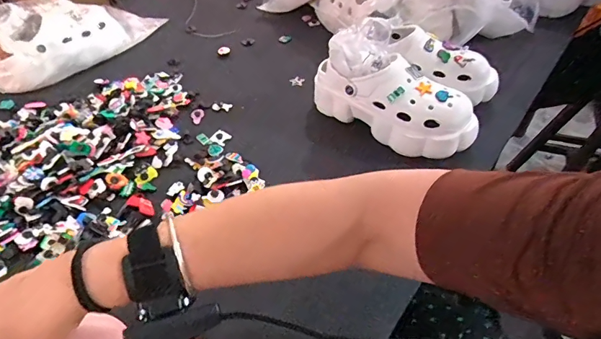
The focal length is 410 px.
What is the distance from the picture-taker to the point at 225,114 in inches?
27.96

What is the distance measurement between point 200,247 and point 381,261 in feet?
0.453

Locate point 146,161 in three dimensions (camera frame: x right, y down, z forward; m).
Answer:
(-0.239, -0.013, 0.629)

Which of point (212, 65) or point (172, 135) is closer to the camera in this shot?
point (172, 135)

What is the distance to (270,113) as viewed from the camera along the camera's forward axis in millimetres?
706

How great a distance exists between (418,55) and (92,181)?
54.1 centimetres

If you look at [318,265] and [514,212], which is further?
[318,265]

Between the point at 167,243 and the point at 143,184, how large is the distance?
33.8 cm

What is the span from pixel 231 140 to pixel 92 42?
1.336ft

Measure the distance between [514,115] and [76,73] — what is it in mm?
1088

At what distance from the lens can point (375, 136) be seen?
2.073ft

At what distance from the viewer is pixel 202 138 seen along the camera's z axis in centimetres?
67.1

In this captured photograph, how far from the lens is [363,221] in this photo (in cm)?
30.0

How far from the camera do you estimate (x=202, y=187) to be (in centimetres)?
57.8

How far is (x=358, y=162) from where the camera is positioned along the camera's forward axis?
63.9 cm

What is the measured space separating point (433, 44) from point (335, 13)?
0.269 m

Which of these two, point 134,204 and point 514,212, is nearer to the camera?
point 514,212

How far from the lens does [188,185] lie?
1.938 ft

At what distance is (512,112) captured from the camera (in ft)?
3.610

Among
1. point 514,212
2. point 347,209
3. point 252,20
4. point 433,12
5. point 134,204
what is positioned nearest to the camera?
point 514,212

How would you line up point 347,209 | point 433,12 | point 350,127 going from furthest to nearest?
point 433,12, point 350,127, point 347,209

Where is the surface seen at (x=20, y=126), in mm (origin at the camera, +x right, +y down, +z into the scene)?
(-460, -70, 666)

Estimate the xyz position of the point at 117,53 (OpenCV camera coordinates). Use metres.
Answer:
(-0.393, -0.248, 0.869)
